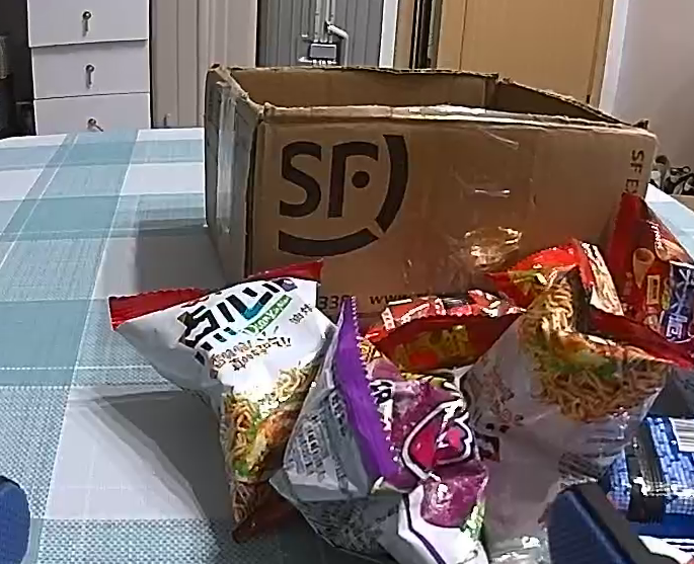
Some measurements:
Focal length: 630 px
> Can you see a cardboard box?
yes
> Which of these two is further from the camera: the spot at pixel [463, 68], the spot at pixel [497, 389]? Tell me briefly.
The spot at pixel [463, 68], by depth.
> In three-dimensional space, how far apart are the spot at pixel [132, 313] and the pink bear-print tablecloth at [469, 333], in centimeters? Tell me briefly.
I'd need a view that shows the pink bear-print tablecloth, and this one doesn't.
